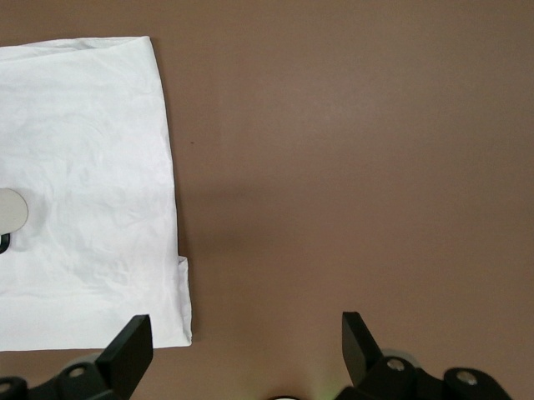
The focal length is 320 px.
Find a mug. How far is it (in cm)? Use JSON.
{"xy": [9, 210], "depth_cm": 57.4}
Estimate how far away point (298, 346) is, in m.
0.670
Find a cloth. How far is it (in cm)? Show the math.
Pixel: (83, 167)
Endpoints: (90, 38), (96, 348)
Size in the image = sqrt((96 - 90)^2 + (348 - 38)^2) = 310 px
Actual size: about 59.8 cm
Distance from the camera = focal length * actual size / size in the image = 320 * 59.8 / 310 = 61.7 cm
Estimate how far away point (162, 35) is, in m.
0.570
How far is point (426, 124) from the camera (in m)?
0.583
